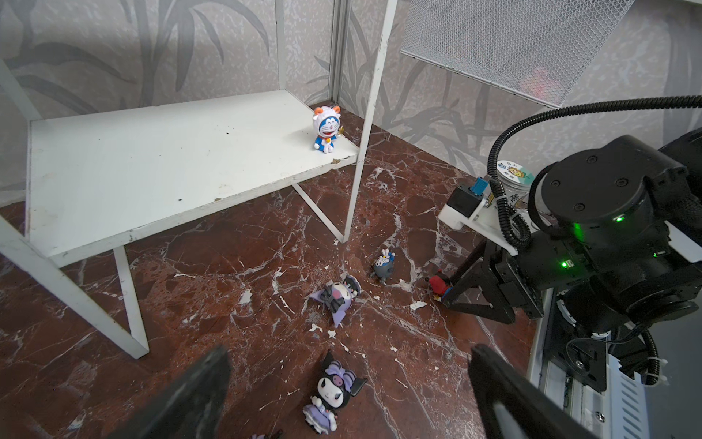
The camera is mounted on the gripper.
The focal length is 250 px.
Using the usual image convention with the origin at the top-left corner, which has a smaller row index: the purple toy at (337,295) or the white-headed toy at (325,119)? the white-headed toy
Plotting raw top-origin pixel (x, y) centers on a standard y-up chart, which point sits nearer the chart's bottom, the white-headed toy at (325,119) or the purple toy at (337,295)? the white-headed toy
